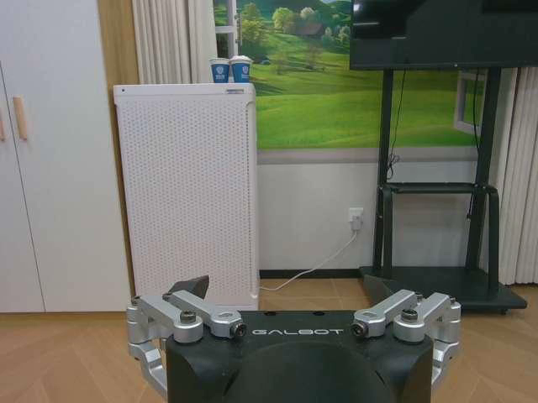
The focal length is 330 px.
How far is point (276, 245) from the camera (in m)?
1.972
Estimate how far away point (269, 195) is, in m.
1.903
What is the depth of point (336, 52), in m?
1.727
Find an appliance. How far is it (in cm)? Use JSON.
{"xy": [186, 193], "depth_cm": 140.1}
